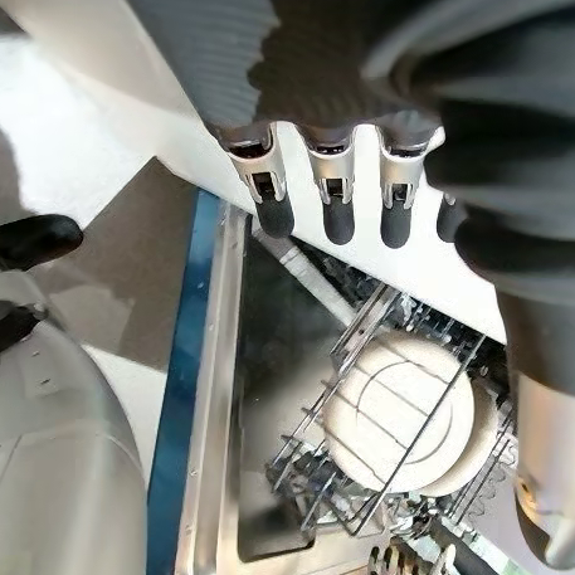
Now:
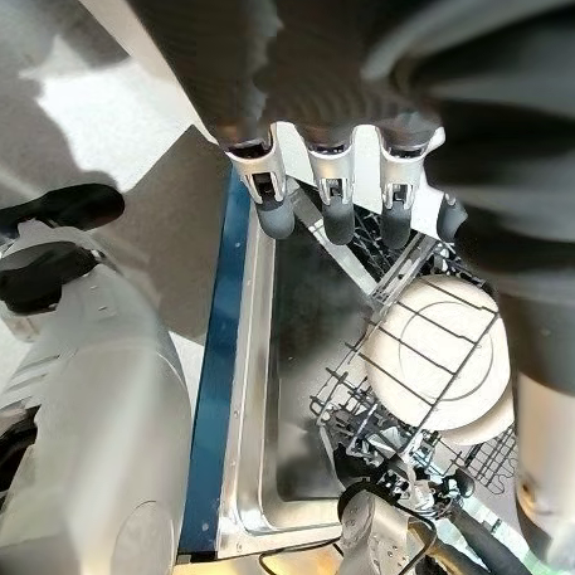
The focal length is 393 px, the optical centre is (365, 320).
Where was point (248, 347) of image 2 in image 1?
[208, 400]
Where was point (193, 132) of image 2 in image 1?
[155, 163]
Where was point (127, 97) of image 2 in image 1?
[85, 129]
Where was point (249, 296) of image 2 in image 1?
[211, 341]
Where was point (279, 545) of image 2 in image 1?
out of view
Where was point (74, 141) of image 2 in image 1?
[29, 174]
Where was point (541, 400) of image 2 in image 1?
on the gripper
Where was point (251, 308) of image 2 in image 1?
[213, 354]
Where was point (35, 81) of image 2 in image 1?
out of view
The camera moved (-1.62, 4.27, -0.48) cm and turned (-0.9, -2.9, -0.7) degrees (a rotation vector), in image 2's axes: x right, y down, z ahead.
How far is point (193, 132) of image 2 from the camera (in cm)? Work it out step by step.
Match in image 1: (155, 163)
Lens distortion: small
Without the rotation = (155, 163) rotated by (0.9, 2.9, 0.7) degrees = (181, 157)
Shift in y = 157 − 132 = 25 px
Pixels from centre = 157 − 320 = -163 px
Depth = (focal length × move down − pixels from centre × move ahead) ÷ shift = (393 × 4.27 − (-163) × (-0.48)) ÷ 25 = (1678.11 − 78.24) ÷ 25 = 1599.87 ÷ 25 = 64.0 cm
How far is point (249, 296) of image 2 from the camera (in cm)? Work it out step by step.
Match in image 1: (211, 341)
Lens distortion: small
Without the rotation = (211, 341) rotated by (0.9, 2.9, 0.7) degrees = (233, 333)
Shift in y = 333 − 296 = 37 px
Pixels from centre = 333 − 320 = 13 px
Depth = (focal length × move down − pixels from centre × move ahead) ÷ shift = (393 × 4.27 − 13 × (-0.48)) ÷ 37 = (1678.11 − (-6.24)) ÷ 37 = 1684.35 ÷ 37 = 45.5 cm
